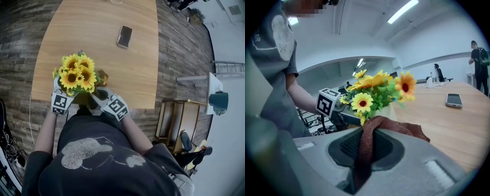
In this image, the depth of the spot at (323, 82) is roughly 15.7 ft.
Depth-wise, of the spot at (332, 78) and the spot at (404, 55), the nearer is the spot at (404, 55).
Between the spot at (404, 55) and the spot at (346, 47), the distance is 9.3 ft.
The distance from the camera to the spot at (404, 68) exceeds that to the spot at (369, 50) by 2.4 ft.
